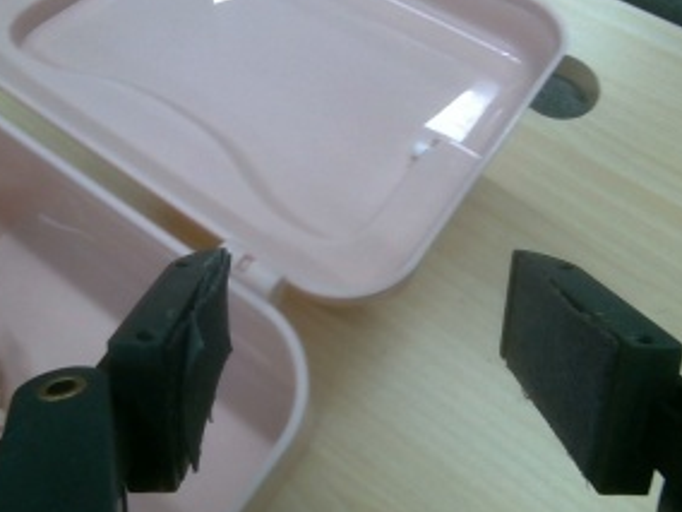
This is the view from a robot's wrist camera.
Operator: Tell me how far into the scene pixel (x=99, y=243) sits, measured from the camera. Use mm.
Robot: 277mm
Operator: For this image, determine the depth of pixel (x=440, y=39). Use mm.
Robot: 246mm
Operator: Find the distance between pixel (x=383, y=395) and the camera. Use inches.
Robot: 10.1in
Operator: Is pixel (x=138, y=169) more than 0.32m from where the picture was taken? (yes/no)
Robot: no
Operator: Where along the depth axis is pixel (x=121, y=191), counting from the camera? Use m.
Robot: 0.294m
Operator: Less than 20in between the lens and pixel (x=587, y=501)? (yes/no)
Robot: yes
